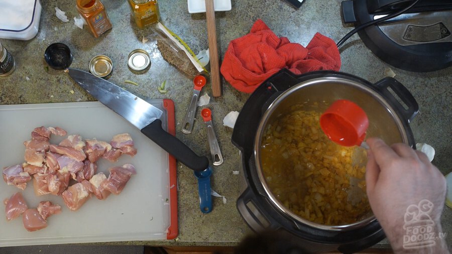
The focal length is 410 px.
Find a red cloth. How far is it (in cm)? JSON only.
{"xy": [274, 56], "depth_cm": 77.0}
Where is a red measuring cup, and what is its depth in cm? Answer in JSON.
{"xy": [344, 123], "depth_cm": 61.7}
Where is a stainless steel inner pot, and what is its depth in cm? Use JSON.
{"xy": [332, 94], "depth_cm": 68.5}
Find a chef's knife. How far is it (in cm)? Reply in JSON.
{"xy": [138, 116], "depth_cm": 79.2}
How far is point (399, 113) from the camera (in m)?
0.636
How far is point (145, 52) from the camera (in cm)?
85.0
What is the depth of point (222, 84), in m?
0.838
